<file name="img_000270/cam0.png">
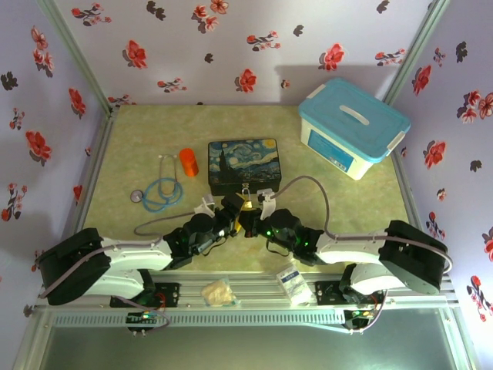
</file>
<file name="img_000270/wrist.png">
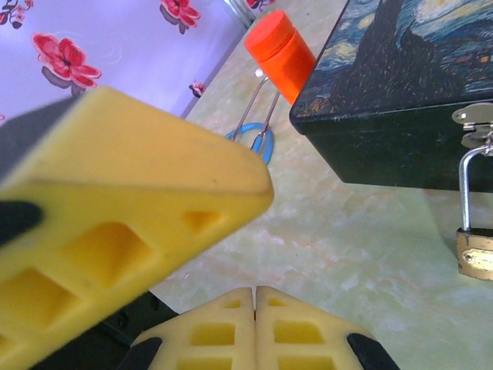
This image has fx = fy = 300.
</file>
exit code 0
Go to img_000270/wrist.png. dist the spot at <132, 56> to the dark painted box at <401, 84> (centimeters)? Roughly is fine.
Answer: About 60 cm.
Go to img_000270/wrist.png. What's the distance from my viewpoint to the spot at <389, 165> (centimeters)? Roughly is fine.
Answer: Roughly 21 cm.
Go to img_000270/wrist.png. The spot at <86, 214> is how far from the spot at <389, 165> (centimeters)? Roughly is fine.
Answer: Estimated: 21 cm.
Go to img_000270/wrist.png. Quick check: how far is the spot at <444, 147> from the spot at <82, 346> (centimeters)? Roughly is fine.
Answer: 20 cm
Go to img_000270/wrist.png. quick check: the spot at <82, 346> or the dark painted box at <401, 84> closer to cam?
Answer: The spot at <82, 346>, by the look of it.
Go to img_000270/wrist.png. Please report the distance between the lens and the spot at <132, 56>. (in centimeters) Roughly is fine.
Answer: Its depth is about 63 cm.
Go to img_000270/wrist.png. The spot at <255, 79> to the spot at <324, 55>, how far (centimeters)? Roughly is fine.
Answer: The distance is about 29 cm.
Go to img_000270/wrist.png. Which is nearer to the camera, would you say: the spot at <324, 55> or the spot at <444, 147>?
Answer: the spot at <444, 147>
